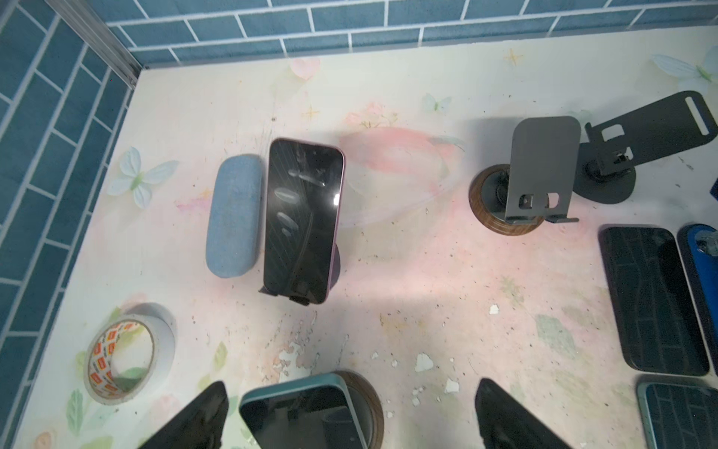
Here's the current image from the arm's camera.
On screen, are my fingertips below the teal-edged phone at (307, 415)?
no
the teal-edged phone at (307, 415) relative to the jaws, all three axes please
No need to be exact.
26 mm left, then 79 mm down, then 40 mm forward
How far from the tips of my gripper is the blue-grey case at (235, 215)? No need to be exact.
about 287 mm
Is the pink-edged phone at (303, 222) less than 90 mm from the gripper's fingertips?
no
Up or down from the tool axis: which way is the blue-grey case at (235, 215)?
down
